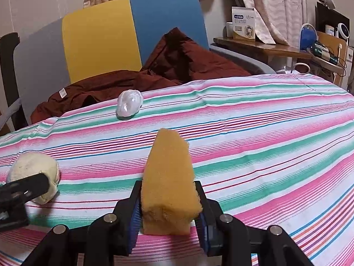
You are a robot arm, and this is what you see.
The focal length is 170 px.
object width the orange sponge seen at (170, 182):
1.2 in.
